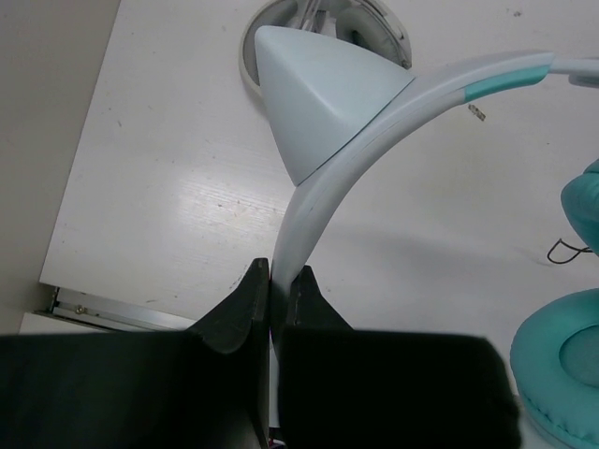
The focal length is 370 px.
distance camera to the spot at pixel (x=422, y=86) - 4 inches
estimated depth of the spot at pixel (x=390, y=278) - 20 inches
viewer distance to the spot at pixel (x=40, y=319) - 19 inches
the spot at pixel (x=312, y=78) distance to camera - 4 inches
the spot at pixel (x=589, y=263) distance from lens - 21 inches
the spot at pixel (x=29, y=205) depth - 18 inches
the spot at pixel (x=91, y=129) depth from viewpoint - 20 inches
